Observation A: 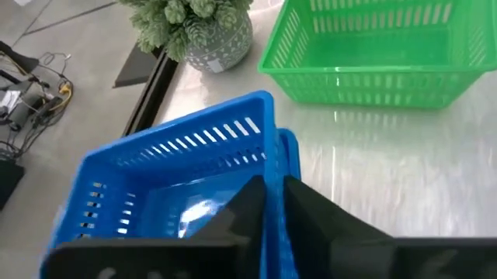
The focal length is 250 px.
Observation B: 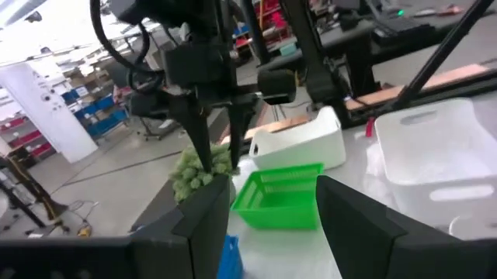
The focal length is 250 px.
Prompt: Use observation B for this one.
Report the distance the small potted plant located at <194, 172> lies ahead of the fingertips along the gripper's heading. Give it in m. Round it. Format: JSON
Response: {"value_m": 0.35}

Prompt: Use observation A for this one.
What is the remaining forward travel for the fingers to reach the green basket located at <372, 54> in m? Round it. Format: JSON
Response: {"value_m": 0.16}

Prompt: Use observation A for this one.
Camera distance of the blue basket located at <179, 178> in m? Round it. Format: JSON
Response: {"value_m": 0.20}

